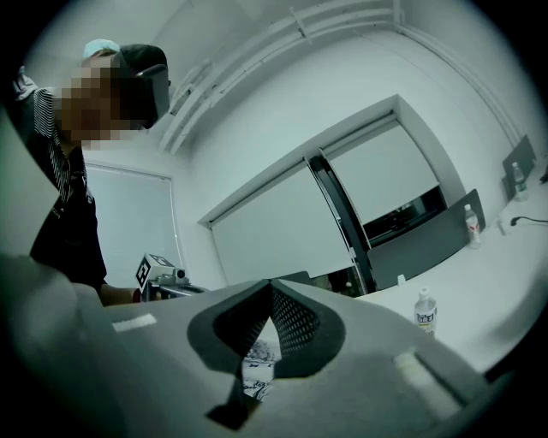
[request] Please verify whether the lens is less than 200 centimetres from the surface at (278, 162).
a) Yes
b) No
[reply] a)
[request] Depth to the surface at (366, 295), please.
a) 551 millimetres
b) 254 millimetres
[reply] a)
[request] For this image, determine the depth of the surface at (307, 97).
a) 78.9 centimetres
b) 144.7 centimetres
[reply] a)
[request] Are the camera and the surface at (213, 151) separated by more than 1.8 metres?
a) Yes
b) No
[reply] b)
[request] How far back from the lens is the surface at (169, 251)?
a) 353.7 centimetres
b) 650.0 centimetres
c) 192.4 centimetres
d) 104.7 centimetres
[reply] d)
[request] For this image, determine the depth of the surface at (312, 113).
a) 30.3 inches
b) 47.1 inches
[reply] a)
